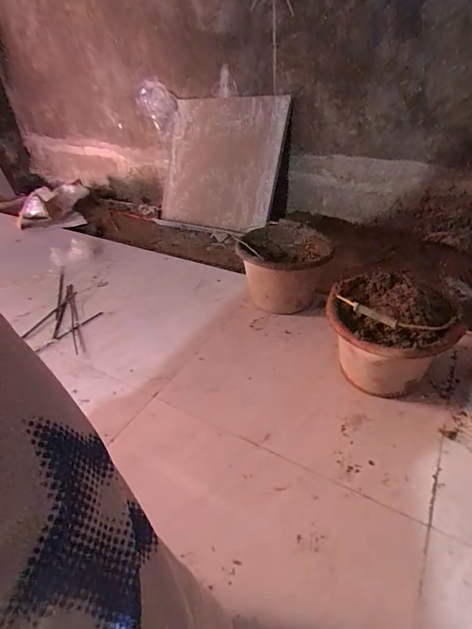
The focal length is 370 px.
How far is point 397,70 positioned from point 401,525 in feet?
3.96

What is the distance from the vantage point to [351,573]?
1.814 feet

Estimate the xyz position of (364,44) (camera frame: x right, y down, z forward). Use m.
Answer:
(0.371, -0.779, 1.052)

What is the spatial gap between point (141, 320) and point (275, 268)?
44.3cm

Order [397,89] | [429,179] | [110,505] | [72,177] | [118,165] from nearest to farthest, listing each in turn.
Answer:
[110,505] → [397,89] → [429,179] → [118,165] → [72,177]

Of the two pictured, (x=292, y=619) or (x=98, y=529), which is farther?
(x=292, y=619)

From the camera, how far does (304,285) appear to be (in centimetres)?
102.3

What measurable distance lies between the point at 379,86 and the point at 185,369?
42.26 inches

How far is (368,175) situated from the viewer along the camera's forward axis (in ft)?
4.69

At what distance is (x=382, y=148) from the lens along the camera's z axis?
1331 mm

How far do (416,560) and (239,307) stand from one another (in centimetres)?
74.2

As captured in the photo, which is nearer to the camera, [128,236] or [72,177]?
[128,236]

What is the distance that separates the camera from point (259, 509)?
0.64m

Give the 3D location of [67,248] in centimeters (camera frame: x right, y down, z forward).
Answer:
(-64.5, -25.2, 140.2)

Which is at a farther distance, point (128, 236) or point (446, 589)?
point (128, 236)

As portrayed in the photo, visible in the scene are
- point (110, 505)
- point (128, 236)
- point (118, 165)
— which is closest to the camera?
point (110, 505)

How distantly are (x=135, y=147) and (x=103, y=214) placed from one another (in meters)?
0.48

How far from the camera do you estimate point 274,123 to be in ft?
4.55

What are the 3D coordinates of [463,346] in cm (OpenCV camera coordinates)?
(57.0, 7.9, 91.7)

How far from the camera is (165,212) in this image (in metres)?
1.83

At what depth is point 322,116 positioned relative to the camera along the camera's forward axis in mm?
1316

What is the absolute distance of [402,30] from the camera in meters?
0.99

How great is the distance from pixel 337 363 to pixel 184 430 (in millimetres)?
395
